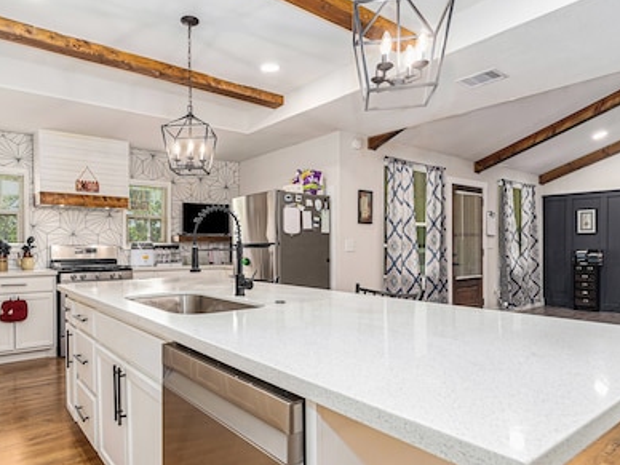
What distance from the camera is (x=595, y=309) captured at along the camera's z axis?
807 cm

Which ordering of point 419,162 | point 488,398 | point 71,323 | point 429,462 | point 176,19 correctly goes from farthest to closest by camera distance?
point 419,162
point 176,19
point 71,323
point 429,462
point 488,398

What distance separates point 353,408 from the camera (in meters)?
0.76

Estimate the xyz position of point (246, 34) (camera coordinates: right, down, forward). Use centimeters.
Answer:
(-47, -143, 324)

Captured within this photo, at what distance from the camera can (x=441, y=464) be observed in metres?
1.08

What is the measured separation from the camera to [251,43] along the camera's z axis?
3380 millimetres

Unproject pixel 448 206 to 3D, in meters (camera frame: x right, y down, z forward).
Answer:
(1.95, -0.36, 6.77)

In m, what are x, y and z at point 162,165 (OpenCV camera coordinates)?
(-1.93, -0.87, 5.60)

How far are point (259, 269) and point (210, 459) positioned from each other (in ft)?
11.7

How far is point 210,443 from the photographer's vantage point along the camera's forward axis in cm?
116

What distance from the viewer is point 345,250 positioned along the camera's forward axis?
5.14 m

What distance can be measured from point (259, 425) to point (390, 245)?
4819 millimetres

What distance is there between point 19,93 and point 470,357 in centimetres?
384

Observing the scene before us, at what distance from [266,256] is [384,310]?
9.67ft

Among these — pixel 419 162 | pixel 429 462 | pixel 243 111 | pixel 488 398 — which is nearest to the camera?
pixel 488 398

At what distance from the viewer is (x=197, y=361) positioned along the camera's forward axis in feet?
3.92

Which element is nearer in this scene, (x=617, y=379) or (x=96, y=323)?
(x=617, y=379)

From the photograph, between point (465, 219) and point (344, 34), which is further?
point (465, 219)

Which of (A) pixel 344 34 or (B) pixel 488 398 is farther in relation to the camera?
(A) pixel 344 34

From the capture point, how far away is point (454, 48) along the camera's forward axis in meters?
3.17

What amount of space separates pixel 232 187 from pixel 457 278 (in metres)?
3.56

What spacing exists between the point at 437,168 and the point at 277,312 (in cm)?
537

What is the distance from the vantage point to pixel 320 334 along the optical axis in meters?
1.28
